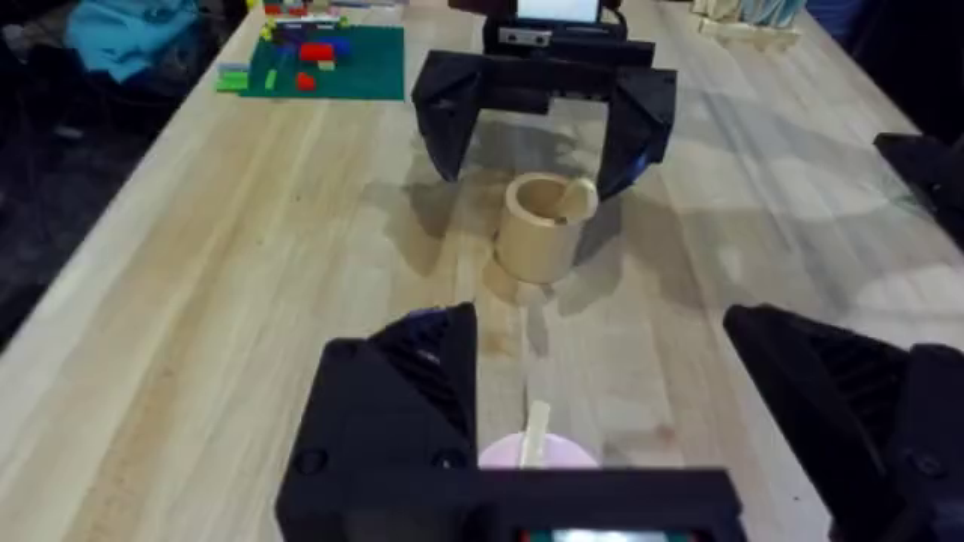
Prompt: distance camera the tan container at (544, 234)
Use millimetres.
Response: 367 mm

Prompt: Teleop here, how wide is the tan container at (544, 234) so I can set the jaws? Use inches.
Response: 2.2 in

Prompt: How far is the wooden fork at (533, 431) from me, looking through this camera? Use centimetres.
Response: 31.0 cm

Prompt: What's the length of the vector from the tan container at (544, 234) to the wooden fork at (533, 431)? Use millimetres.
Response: 130 mm

